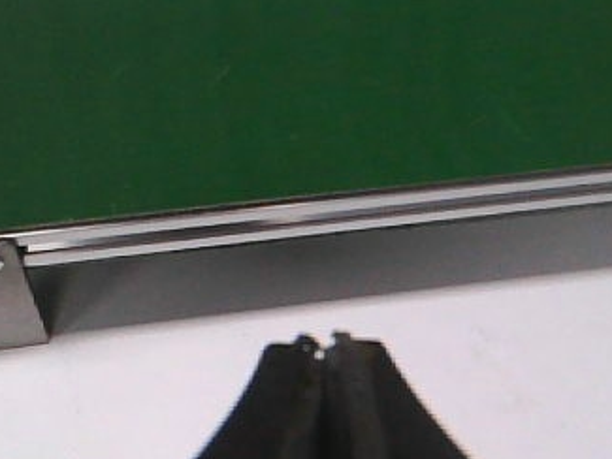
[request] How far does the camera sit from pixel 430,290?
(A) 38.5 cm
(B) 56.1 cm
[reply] (A)
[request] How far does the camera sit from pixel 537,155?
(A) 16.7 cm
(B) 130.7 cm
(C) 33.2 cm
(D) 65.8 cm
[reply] (C)
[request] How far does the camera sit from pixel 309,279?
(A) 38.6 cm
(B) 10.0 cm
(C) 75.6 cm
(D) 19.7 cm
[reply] (A)
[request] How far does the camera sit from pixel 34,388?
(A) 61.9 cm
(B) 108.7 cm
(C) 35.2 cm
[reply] (C)
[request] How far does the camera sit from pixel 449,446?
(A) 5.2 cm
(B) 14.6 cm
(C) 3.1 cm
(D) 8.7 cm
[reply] (D)
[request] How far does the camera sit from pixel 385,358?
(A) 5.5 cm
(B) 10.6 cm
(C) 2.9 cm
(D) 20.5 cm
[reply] (B)
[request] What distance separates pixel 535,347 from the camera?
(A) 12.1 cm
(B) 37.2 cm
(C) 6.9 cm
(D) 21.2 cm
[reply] (B)
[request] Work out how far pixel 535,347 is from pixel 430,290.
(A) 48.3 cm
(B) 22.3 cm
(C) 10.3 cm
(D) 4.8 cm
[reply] (D)
